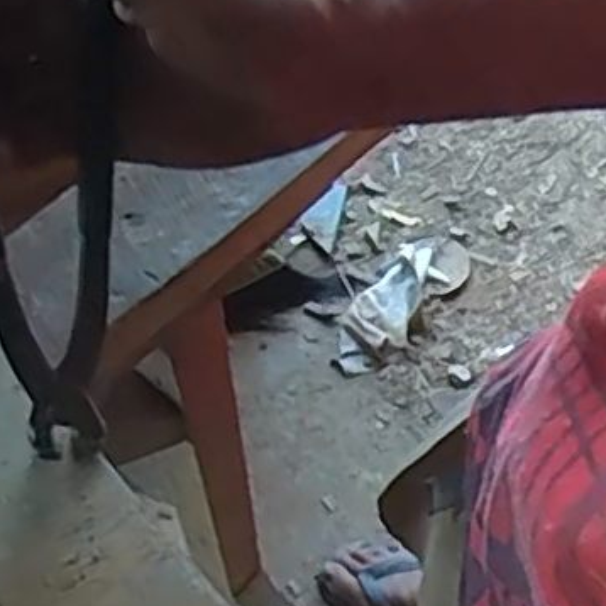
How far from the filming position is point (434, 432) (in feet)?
4.667

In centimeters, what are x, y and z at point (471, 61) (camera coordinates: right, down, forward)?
(5.9, -8.5, 36.5)

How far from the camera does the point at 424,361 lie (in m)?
1.452

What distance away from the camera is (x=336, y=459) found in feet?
4.590

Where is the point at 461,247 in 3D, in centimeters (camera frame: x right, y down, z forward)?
(23.4, -8.1, 152.7)

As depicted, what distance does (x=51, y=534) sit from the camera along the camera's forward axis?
16.56 inches

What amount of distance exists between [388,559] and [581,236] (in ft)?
1.874

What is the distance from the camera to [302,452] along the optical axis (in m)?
1.403

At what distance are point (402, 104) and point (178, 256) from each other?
0.196 meters

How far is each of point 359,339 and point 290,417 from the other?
15.4 centimetres

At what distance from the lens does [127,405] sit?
0.642m

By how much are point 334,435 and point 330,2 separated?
112.8 cm

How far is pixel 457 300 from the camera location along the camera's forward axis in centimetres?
149.5

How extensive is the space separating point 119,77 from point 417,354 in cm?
113.9

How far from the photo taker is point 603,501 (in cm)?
30.7

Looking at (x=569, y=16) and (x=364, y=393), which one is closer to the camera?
(x=569, y=16)

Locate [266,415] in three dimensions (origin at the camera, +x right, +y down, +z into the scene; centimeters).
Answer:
(-5.1, 15.6, 143.0)

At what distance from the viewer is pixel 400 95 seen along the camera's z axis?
36.0 cm

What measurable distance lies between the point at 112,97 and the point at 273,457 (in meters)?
1.080

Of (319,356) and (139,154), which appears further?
(319,356)
